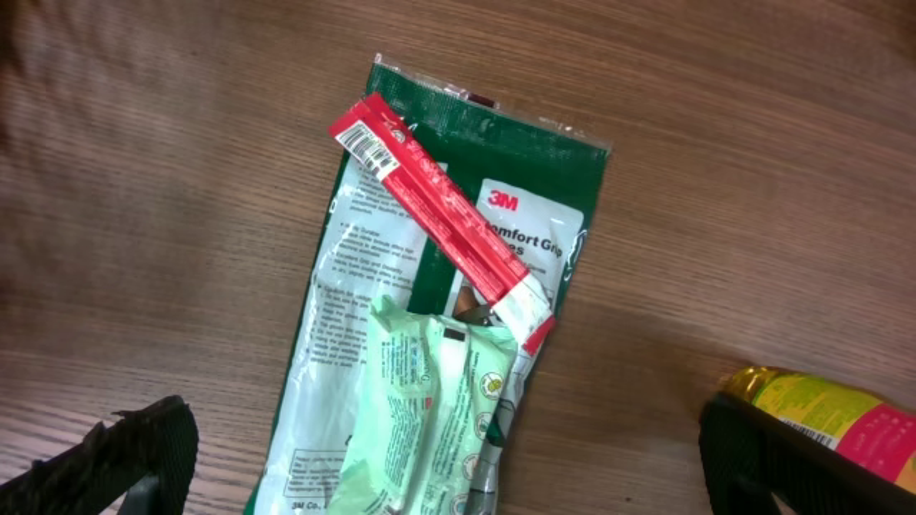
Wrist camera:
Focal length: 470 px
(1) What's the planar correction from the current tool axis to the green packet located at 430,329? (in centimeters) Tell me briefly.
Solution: Go 1.4 cm left and 5.7 cm down.
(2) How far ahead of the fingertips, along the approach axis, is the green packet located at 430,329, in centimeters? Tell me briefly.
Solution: 11.5 cm.
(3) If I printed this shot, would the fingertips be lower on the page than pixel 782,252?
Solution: Yes.
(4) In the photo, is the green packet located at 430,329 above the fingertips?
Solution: Yes.
